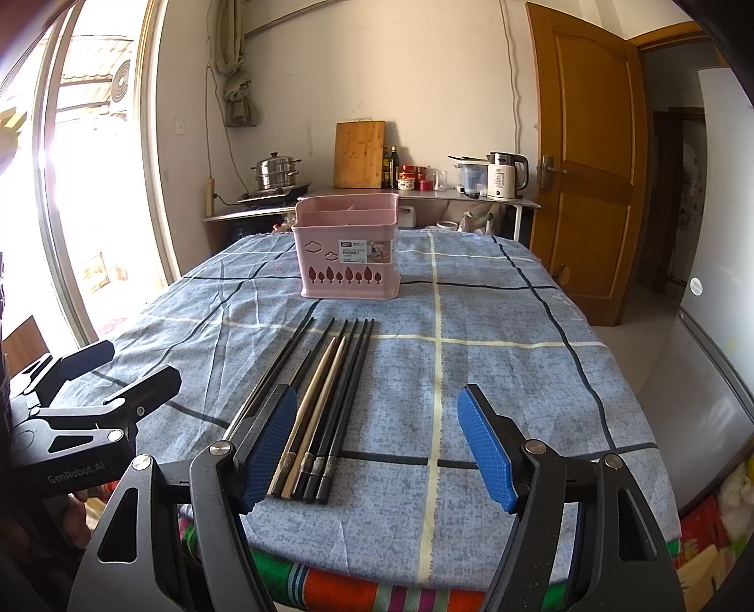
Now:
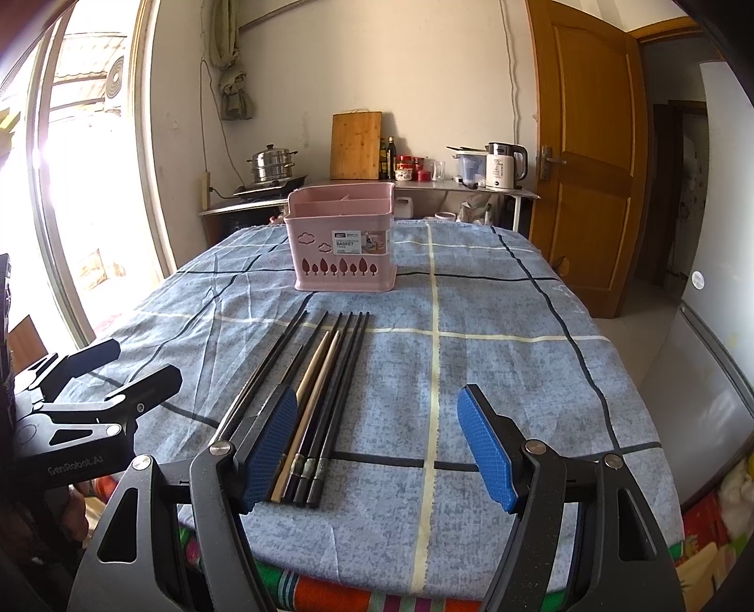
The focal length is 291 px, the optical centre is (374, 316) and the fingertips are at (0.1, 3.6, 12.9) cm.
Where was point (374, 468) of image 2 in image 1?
[380, 466]
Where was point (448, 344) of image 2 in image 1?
[451, 350]
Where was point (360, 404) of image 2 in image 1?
[367, 406]
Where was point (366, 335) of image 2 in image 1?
[371, 341]
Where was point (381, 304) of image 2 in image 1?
[386, 311]
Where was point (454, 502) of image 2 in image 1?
[457, 497]
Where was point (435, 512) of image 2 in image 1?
[438, 508]
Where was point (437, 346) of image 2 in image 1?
[440, 352]
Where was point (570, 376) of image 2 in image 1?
[568, 380]
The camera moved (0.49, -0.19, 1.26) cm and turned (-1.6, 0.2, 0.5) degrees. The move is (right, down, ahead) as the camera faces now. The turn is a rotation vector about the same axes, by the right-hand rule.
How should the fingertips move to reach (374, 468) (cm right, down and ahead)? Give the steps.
In image 1: (380, 466)
Lens distortion: large, but it mostly cancels out here
With the camera's turn undone = (380, 466) rotated by (1.6, -0.2, -0.5) degrees = (380, 456)
Disparity in y = 456 − 468 = -12 px
Pixels from centre = 456 − 316 = 140 px
Depth = (focal length × move down − pixels from centre × move ahead) / disparity = (291 × (-0.19) − 140 × 1.26) / (-12) = (-55.29 − 176.4) / (-12) = -231.69 / (-12) = 19.3 cm
Right of the camera ≈ 0.0 cm
Down from the camera ≈ 11.3 cm
Offset = (right, down, depth) − fingertips = (0.0, 11.3, 19.3) − (0.1, 3.6, 12.9) = (-0.1, 7.7, 6.4) cm
Between the fingers? no
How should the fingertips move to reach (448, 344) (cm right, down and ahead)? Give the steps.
In image 1: (451, 350)
Lens distortion: small
With the camera's turn undone = (451, 350) rotated by (1.6, -0.2, -0.5) degrees = (450, 341)
Disparity in y = 341 − 344 = -3 px, too small to triangulate
Depth by eye ≈ 29.3 cm
Right of the camera ≈ 7.6 cm
Down from the camera ≈ 3.0 cm
Offset = (right, down, depth) − fingertips = (7.6, 3.0, 29.3) − (0.1, 3.6, 12.9) = (7.5, -0.6, 16.4) cm
Between the fingers? no
